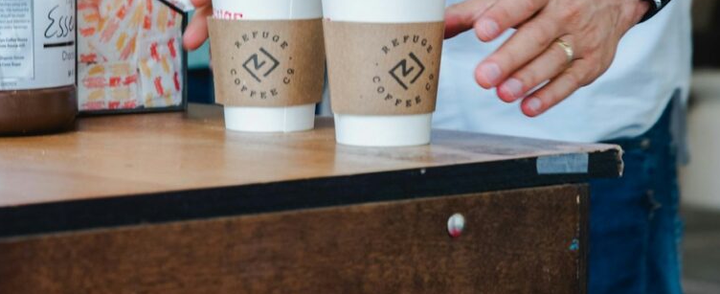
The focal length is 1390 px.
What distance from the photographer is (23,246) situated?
2.48ft

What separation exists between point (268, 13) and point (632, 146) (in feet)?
2.00

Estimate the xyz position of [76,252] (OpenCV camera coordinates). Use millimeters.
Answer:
(-159, 59, 774)

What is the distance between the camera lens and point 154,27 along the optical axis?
1352 mm

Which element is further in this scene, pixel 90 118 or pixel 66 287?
pixel 90 118

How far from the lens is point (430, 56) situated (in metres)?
1.03

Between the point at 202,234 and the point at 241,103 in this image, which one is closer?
the point at 202,234

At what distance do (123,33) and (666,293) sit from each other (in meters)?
0.74

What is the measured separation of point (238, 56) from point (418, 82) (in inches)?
6.3

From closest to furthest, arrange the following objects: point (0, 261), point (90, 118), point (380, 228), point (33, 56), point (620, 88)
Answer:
point (0, 261) < point (380, 228) < point (33, 56) < point (90, 118) < point (620, 88)

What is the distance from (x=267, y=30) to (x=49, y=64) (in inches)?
6.8

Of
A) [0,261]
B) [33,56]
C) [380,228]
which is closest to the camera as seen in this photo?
[0,261]

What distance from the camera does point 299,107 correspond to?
1125mm

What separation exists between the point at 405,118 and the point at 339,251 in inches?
6.8

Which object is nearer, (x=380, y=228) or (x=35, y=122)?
(x=380, y=228)

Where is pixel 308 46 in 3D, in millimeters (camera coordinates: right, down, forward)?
(-41, -81, 1113)

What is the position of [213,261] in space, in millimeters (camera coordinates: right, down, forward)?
(-88, 69, 829)

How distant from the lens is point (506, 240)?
969 mm

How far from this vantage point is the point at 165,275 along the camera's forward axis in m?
0.81

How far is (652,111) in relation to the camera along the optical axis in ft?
5.09

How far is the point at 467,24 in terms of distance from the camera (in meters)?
1.06

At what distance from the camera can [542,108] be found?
3.65ft
